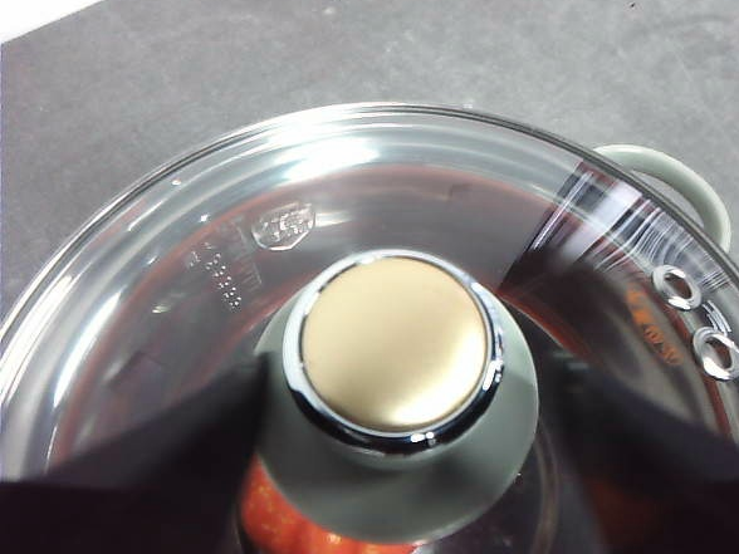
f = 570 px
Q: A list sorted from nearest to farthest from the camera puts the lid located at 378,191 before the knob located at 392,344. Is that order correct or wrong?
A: Wrong
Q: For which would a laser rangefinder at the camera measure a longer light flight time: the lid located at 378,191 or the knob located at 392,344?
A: The lid
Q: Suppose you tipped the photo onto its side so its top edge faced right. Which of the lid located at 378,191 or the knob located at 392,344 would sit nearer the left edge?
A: The knob
